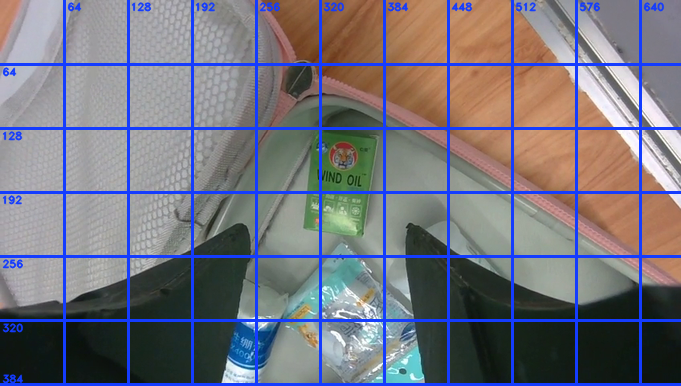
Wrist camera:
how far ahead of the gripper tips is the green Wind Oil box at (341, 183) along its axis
~4.4 centimeters
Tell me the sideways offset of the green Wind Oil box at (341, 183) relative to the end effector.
right 0.8 centimeters
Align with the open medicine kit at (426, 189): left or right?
right
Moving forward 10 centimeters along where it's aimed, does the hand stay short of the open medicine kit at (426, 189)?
no
